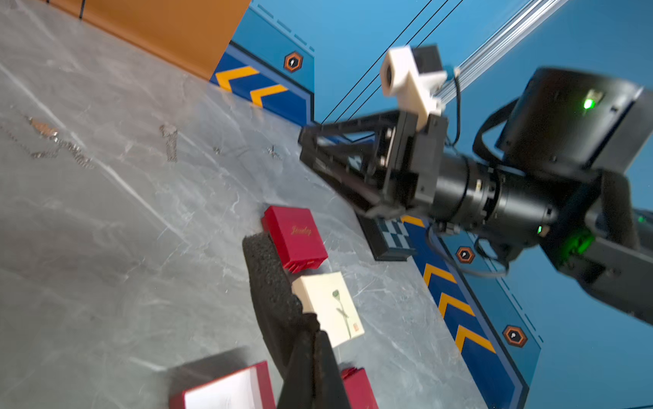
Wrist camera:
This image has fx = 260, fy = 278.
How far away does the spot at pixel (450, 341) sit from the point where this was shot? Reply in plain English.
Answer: In camera coordinates, the spot at pixel (450, 341) has a depth of 0.630 metres.
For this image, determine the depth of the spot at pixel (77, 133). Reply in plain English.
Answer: In this image, the depth of the spot at pixel (77, 133) is roughly 0.266 metres.
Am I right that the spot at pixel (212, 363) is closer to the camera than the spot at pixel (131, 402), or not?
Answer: no
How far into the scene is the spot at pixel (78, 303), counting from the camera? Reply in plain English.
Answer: The z-distance from the camera to the spot at pixel (78, 303) is 0.202 metres.
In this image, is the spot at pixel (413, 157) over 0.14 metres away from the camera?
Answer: yes
